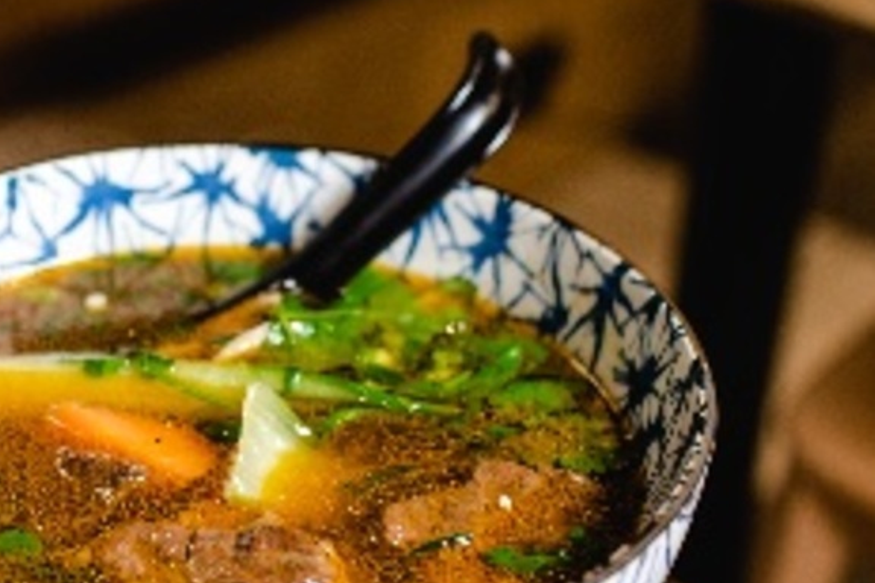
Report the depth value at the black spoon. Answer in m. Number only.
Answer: 0.612
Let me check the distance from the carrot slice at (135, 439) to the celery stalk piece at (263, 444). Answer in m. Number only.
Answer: 0.028
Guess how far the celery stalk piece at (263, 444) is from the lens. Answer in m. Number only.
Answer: 0.563
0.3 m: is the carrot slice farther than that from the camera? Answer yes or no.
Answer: Yes
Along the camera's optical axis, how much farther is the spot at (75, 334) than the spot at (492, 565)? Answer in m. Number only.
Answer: 0.089
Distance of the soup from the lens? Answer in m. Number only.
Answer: 0.565
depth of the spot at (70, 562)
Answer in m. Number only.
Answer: 0.533
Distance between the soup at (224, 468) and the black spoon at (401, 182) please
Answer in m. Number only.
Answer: 0.089
